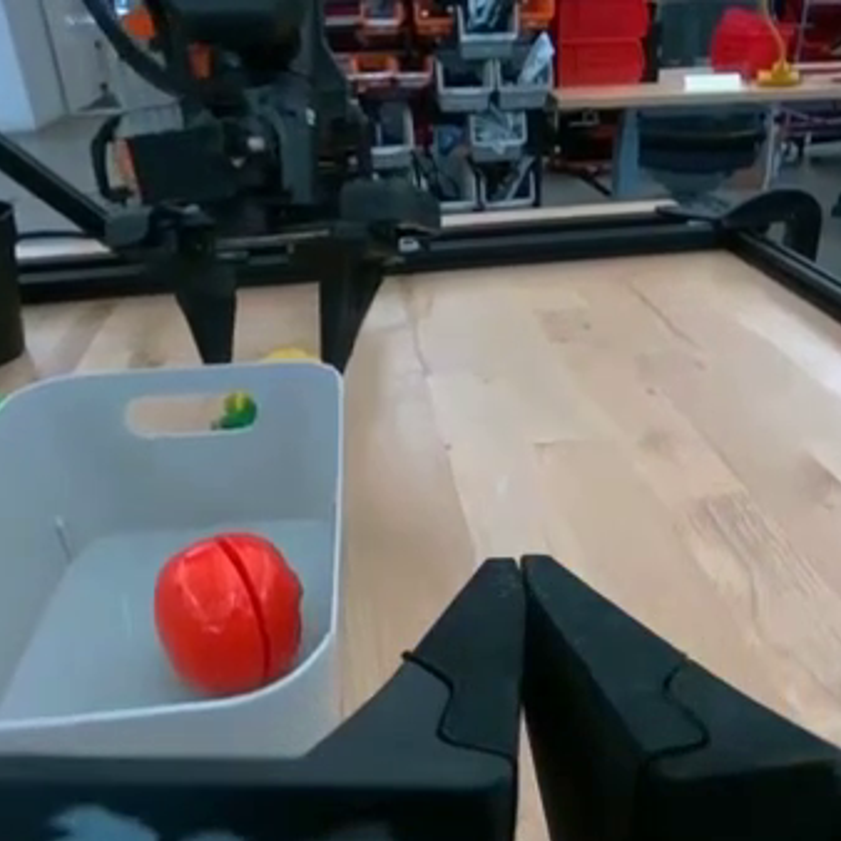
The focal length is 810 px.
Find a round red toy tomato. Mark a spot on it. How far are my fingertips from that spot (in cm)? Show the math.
Where the fingertips would meet: pixel (515, 591), depth ≈ 10.9 cm
Round red toy tomato: pixel (225, 583), depth ≈ 26.7 cm
Forward = object depth - fingertip depth = 26.7 - 10.9 = 15.8 cm
Right of the fingertips ≈ -8.1 cm
Down from the fingertips ≈ 2.4 cm
Total distance = √(forward² + right² + down²) = √(15.8² + (-8.1)² + 2.4²) = 17.9 cm
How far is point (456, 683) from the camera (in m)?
0.069
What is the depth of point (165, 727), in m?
0.184
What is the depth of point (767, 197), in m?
0.714
